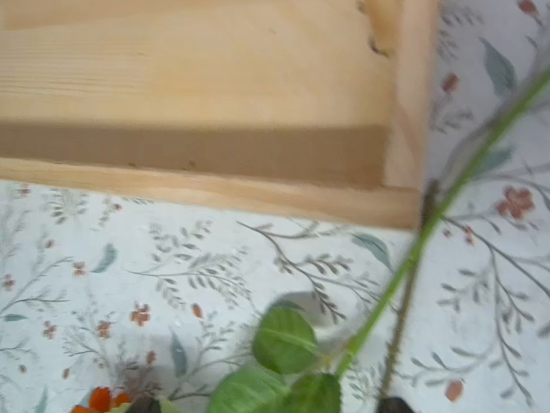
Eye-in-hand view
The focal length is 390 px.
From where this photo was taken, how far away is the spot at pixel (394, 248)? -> ~21.7 cm
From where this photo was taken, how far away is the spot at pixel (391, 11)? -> ~18.1 cm
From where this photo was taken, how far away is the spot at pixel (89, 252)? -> ~30.0 cm
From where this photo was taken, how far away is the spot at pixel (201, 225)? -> ~26.5 cm
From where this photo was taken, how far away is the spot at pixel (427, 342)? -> ~20.7 cm
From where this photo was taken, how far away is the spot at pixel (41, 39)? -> ~33.6 cm
